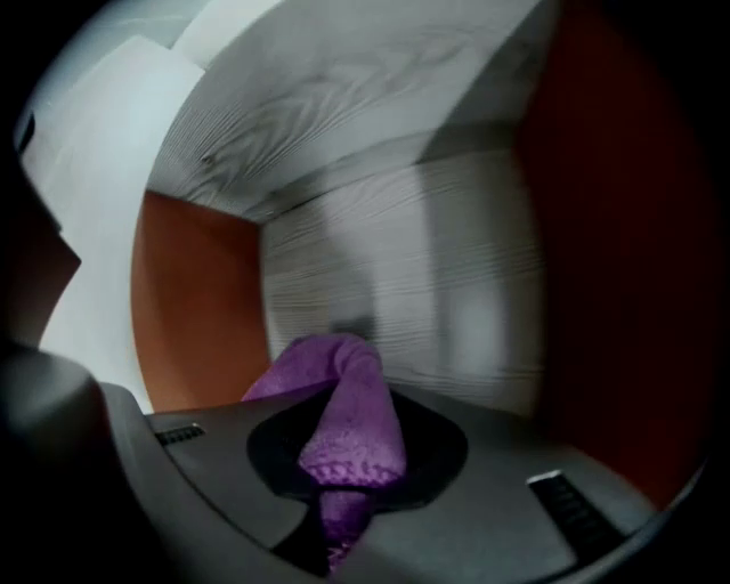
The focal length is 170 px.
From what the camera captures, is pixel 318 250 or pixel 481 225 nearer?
pixel 481 225

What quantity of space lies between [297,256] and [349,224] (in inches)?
2.67

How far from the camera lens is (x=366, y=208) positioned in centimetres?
14.4

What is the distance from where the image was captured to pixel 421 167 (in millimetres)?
125

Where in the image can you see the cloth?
(348, 418)

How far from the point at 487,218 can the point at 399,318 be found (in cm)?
10.6

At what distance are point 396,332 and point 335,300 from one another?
0.205 ft

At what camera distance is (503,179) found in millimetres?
101

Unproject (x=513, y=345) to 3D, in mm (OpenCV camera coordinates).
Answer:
(115, 42, 105)

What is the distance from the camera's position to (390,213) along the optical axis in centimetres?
13.7

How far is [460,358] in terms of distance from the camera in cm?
12.1

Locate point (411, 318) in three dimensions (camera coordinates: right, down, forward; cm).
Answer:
(3.7, 2.3, 13.5)

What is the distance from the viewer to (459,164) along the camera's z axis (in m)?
0.113

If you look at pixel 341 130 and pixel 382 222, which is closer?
pixel 341 130

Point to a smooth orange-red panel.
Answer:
(193,295)

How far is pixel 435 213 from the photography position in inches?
4.88

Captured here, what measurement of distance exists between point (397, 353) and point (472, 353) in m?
0.061

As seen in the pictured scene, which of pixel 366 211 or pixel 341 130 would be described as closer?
pixel 341 130

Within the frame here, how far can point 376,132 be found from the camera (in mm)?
96
